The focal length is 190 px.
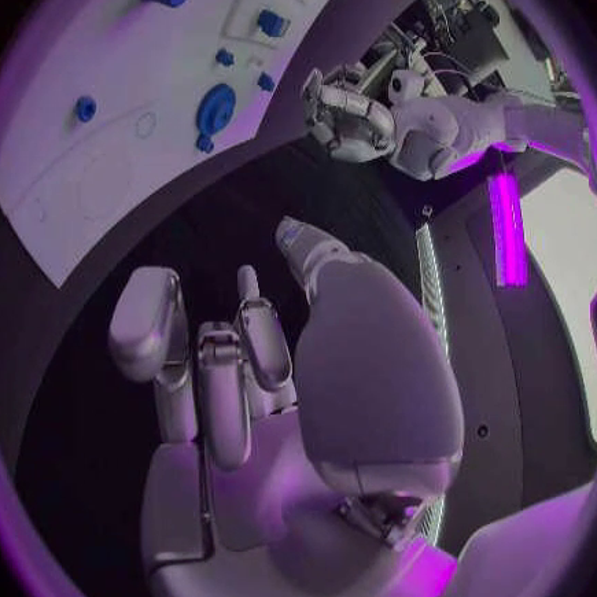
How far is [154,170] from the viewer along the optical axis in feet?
0.548

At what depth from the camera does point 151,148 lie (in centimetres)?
14.2

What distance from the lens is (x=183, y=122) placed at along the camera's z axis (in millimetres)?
158

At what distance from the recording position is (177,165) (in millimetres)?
201

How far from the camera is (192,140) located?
19.5 cm

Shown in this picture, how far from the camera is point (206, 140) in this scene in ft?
0.662

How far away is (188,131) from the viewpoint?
176 mm

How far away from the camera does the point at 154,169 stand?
16.6 centimetres

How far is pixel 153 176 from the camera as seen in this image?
0.559ft
